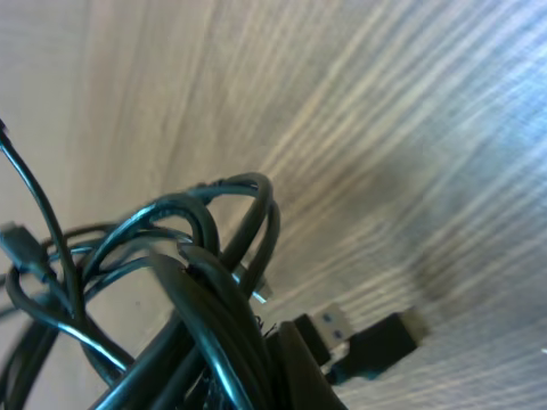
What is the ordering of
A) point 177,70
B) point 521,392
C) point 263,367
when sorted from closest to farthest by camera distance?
point 263,367, point 521,392, point 177,70

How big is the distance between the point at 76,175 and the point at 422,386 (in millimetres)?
610

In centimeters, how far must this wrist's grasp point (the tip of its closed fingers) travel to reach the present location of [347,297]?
10.1

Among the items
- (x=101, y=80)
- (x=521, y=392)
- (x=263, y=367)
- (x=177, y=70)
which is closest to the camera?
(x=263, y=367)

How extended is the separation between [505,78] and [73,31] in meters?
0.536

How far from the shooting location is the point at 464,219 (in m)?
0.139

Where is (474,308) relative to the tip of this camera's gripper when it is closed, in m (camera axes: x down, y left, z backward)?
(0.005, -0.077, -0.045)

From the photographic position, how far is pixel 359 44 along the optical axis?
6.50 inches

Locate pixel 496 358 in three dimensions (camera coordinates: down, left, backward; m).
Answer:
(0.057, -0.082, -0.136)

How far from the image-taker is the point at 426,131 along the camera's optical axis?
146mm

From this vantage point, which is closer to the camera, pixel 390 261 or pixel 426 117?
pixel 426 117

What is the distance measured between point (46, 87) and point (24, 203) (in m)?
0.288

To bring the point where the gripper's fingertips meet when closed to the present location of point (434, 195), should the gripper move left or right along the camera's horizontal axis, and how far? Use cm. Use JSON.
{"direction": "right", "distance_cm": 6.4}

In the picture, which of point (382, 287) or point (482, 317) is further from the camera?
point (382, 287)

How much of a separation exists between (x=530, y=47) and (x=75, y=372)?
0.996 meters

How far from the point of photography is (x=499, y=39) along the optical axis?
0.123m

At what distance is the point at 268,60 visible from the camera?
0.214 m

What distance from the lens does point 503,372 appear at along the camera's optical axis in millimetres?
134

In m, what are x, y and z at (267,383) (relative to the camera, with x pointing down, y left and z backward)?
(0.033, 0.001, -0.068)

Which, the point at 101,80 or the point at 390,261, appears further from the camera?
the point at 101,80

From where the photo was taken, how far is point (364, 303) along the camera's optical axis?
0.590 ft

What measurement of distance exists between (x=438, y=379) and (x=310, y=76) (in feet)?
0.500

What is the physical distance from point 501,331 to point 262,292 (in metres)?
0.143

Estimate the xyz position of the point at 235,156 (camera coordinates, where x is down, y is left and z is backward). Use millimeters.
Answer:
(-33, 26, -249)

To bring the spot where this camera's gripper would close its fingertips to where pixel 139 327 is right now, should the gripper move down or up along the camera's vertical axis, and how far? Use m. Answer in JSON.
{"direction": "down", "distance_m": 0.113}

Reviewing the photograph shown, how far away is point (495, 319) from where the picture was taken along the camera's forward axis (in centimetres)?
13.5

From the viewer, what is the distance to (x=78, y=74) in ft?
1.764
